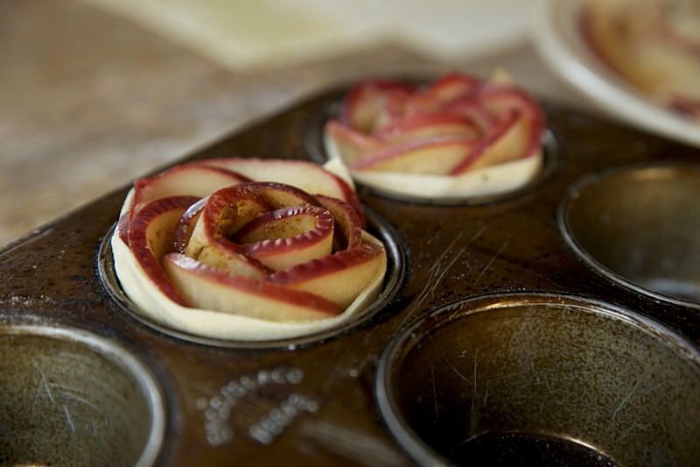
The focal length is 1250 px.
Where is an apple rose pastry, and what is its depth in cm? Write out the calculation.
Pixel: (248, 248)
Edges: (111, 240), (384, 258)
Apparent span = √((384 − 111)² + (258 − 240)²) = 274 px
Actual span ≈ 6.5 cm
Depth = focal length × actual span / apparent span = 1250 × 6.5 / 274 = 29.7 cm
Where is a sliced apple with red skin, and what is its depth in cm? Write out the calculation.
Pixel: (243, 293)
Edges: (164, 270), (338, 314)
Apparent span = √((338 − 164)² + (314 − 270)²) = 179 px
Actual span ≈ 4.1 cm
Depth = focal length × actual span / apparent span = 1250 × 4.1 / 179 = 28.6 cm
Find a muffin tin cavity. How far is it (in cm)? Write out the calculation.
Pixel: (321, 336)
Edges: (119, 307), (402, 280)
Apparent span = √((402 − 119)² + (307 − 280)²) = 284 px
Actual span ≈ 7.0 cm
Depth = focal length × actual span / apparent span = 1250 × 7.0 / 284 = 30.8 cm
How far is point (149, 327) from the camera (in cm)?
28.5
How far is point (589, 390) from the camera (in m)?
0.313
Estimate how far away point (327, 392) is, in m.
0.272
